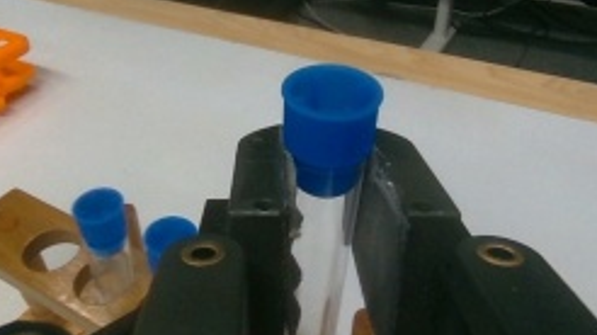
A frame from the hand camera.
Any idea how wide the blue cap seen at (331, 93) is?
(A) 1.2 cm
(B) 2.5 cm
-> (A) 1.2 cm
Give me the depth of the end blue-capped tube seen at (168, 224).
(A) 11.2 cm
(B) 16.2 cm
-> (B) 16.2 cm
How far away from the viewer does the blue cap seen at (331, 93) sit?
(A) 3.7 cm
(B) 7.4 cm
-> (B) 7.4 cm
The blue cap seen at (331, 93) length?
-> 1.9 cm
